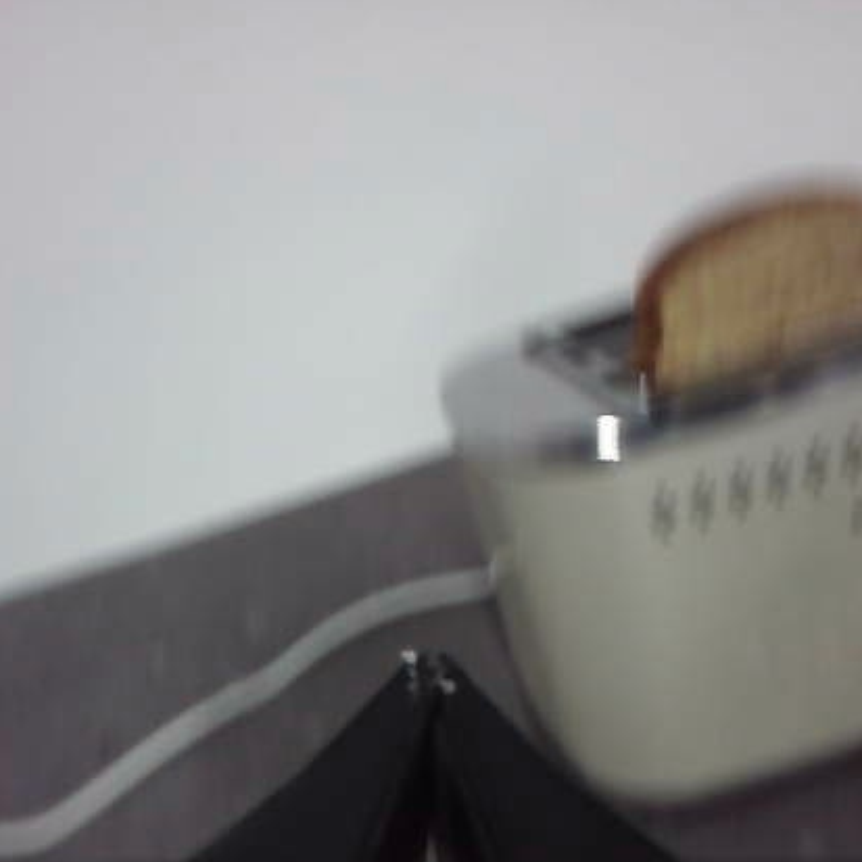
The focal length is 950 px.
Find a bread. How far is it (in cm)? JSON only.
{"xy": [796, 274], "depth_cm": 31.7}
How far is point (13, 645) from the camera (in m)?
0.709
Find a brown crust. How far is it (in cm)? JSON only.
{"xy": [648, 332], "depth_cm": 32.8}
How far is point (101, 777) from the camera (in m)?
0.538
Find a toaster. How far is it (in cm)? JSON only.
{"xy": [762, 572], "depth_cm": 32.0}
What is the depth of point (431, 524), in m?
0.710
